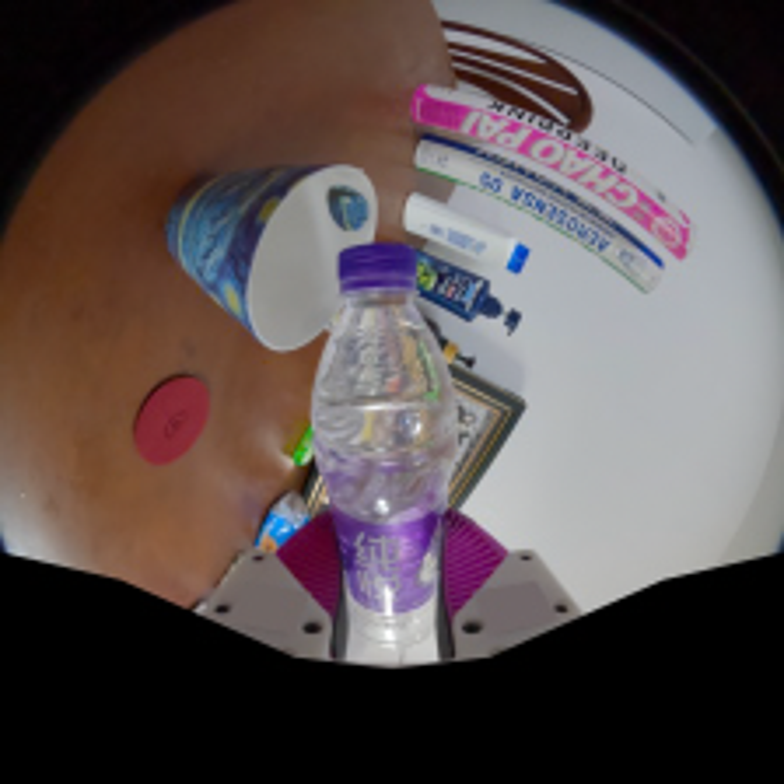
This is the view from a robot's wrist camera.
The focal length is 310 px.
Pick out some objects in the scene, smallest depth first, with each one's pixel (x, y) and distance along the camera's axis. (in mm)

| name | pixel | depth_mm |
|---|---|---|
| blue patterned paper cup | [236, 194] | 95 |
| red round coaster | [176, 414] | 213 |
| white glue stick | [425, 218] | 418 |
| green plastic object | [302, 453] | 535 |
| blue plastic packet | [288, 516] | 548 |
| framed picture | [488, 411] | 613 |

